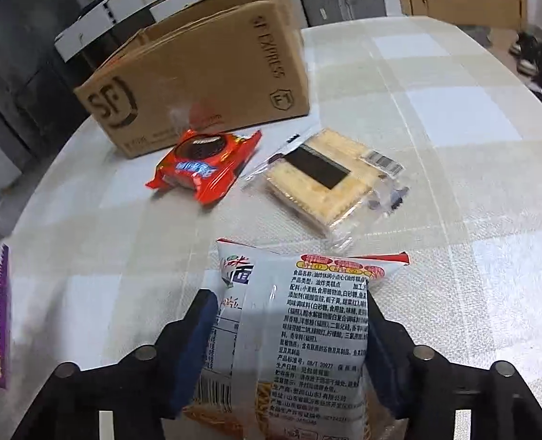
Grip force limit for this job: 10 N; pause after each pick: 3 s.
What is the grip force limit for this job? 10 N
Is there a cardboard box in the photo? Yes, there is.
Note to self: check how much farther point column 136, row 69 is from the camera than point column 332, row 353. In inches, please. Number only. 4.0
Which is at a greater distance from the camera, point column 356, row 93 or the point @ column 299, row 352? point column 356, row 93
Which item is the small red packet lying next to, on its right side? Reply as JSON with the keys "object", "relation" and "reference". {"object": "small red packet", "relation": "next to", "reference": "clear packet with tan contents and a dark label"}
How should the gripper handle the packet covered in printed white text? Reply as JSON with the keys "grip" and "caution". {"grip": "close gently on both sides of the packet", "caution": "avoid squeezing hard, as the wrapper could tear or the contents could be crushed"}
